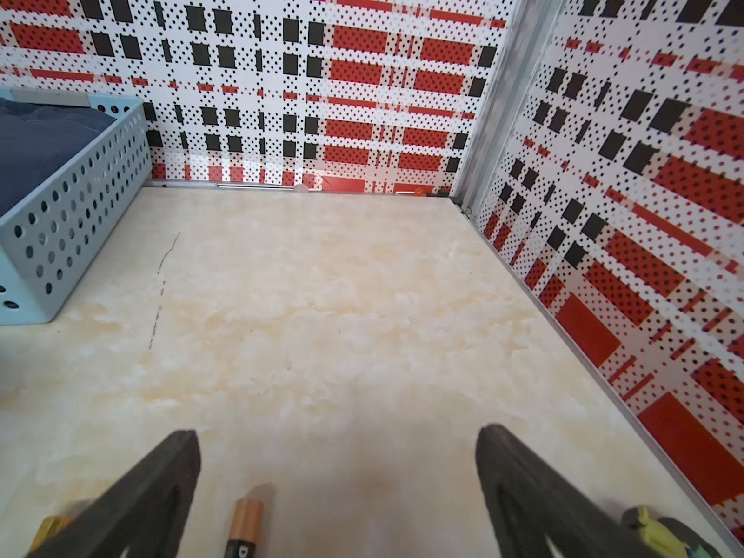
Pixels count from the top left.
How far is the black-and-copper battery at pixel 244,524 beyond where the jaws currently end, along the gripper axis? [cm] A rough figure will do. About 2 centimetres
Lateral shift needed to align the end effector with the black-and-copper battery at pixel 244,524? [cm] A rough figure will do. 4 centimetres to the left
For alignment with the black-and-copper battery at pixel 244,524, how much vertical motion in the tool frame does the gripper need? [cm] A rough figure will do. 8 centimetres down
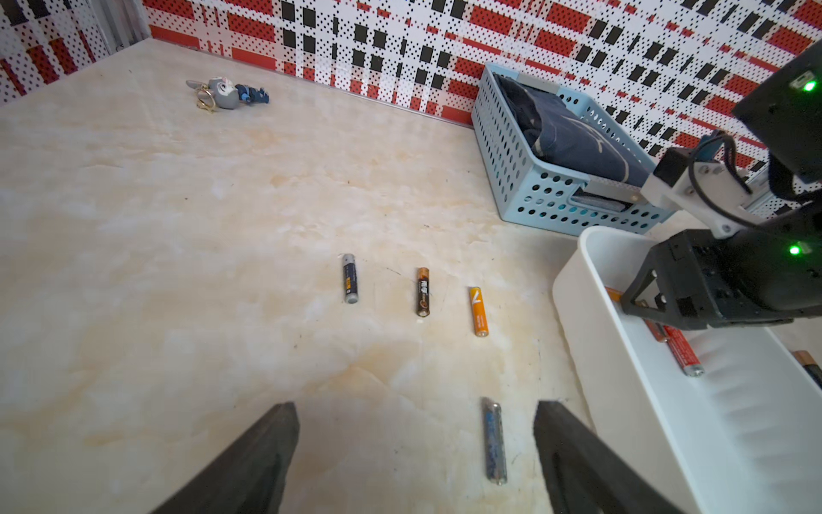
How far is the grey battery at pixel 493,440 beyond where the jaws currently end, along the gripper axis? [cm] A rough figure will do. About 5 centimetres
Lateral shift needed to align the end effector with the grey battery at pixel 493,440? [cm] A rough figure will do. 5 centimetres to the right
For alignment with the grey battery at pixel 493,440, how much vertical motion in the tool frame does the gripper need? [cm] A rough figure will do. 10 centimetres down
